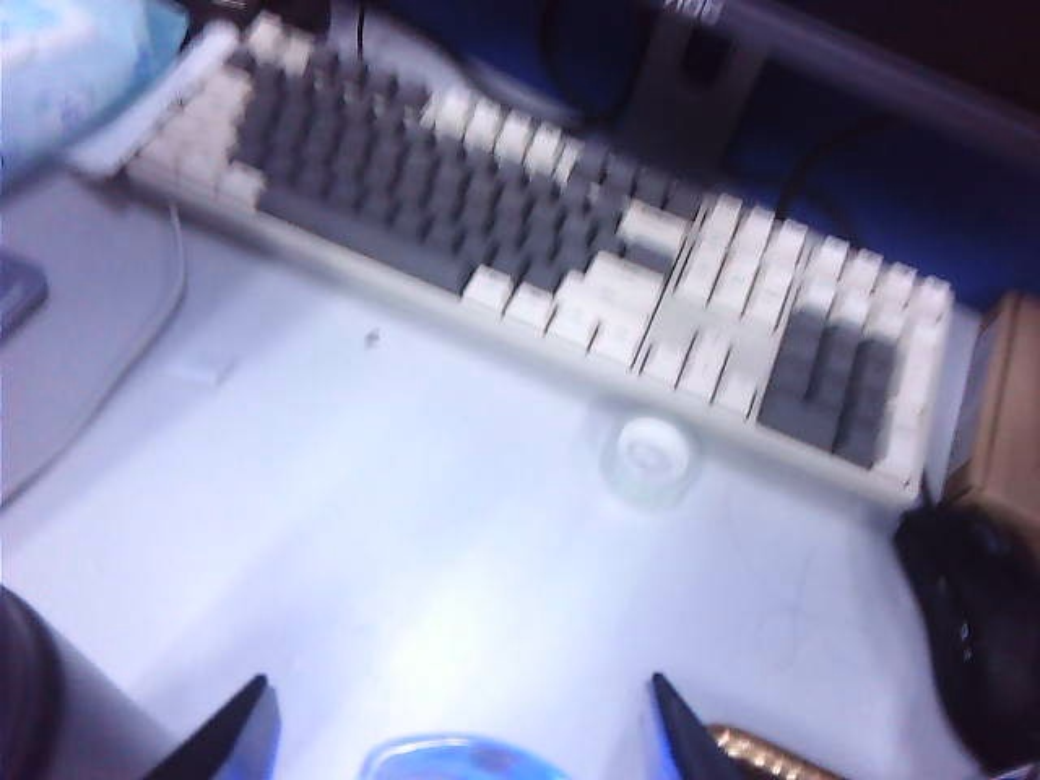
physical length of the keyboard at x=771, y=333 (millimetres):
436
